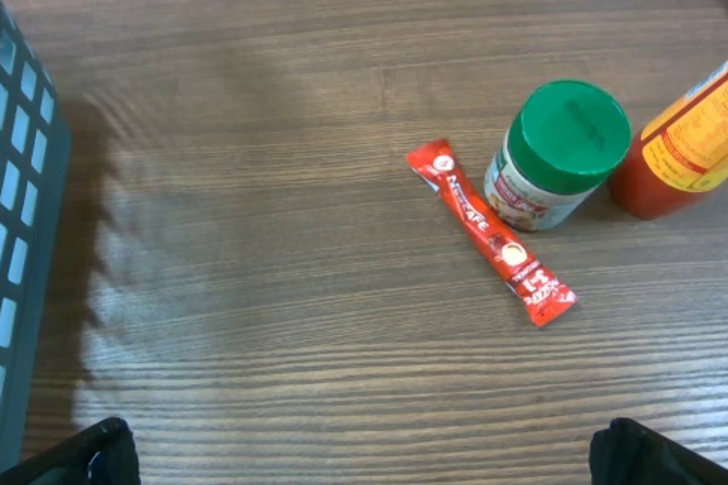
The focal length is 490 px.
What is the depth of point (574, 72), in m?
0.398
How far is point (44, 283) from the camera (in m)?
0.315
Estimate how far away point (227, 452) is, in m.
0.300
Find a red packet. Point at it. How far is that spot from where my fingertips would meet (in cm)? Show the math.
Where the fingertips would meet: pixel (367, 444), depth ≈ 9.5 cm
Red packet: pixel (548, 298), depth ≈ 32.4 cm
Ahead = object depth − fingertip depth = 32.4 − 9.5 = 22.9 cm
Right of the fingertips ≈ 11.8 cm
Down from the fingertips ≈ -1.6 cm
Distance = √(ahead² + right² + down²) = √(22.9² + 11.8² + (-1.6)²) = 25.8 cm
